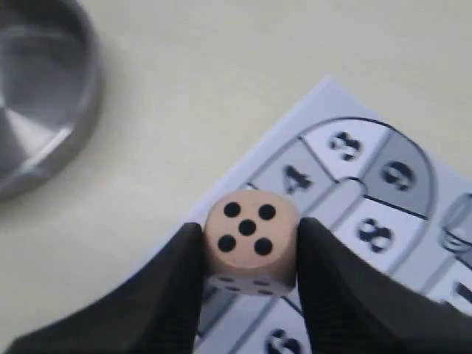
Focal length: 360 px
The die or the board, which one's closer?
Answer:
die
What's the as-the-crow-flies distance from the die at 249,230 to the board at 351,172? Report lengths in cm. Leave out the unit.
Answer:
16.8
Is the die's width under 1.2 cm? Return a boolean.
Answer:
False
